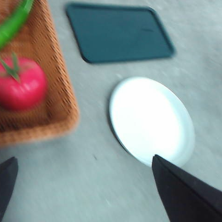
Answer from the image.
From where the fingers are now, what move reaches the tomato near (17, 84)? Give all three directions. Left: 94 mm; up: 5 mm; forward: 174 mm
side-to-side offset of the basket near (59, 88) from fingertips Left: 43 mm
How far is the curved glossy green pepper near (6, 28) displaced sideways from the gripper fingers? Left: 136 mm
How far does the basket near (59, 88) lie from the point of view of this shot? 338 mm
